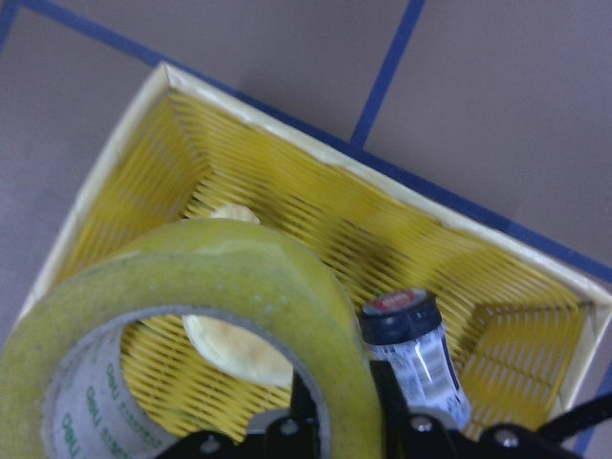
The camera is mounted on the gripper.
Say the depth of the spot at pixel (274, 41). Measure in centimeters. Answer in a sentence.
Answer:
The depth of the spot at pixel (274, 41) is 28.9 cm.
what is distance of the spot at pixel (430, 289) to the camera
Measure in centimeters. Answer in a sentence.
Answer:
Looking through the camera, the spot at pixel (430, 289) is about 29.7 cm away.
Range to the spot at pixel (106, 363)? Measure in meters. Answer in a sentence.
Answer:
The depth of the spot at pixel (106, 363) is 0.155 m.
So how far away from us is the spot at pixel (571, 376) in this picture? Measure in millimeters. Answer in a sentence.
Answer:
Looking through the camera, the spot at pixel (571, 376) is about 235 mm away.
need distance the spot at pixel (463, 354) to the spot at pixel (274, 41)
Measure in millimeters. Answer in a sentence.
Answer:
A straight line from the spot at pixel (463, 354) to the spot at pixel (274, 41) would be 243 mm long.
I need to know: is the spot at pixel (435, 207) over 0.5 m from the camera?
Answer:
no
